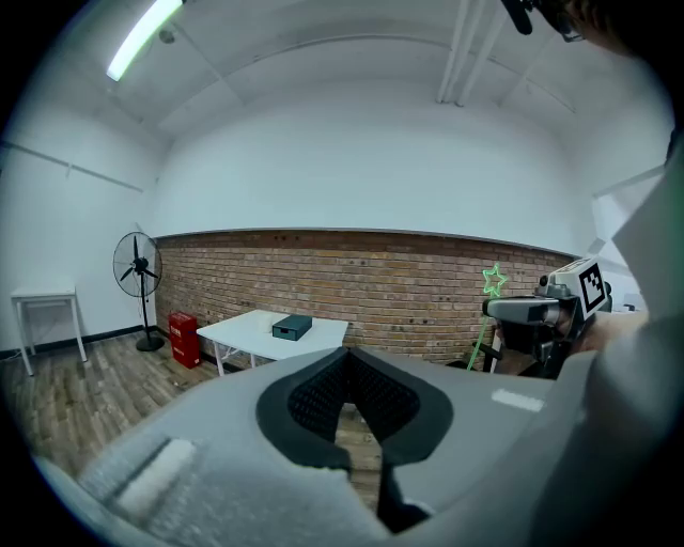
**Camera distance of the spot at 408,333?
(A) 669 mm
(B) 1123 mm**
(B) 1123 mm

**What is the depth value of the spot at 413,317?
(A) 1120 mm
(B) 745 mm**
(A) 1120 mm

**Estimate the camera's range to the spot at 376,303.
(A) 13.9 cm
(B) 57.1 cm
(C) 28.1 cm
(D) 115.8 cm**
(D) 115.8 cm

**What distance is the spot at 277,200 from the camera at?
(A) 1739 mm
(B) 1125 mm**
(B) 1125 mm

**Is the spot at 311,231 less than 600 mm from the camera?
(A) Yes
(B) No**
(B) No

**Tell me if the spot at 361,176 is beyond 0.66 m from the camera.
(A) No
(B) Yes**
(B) Yes

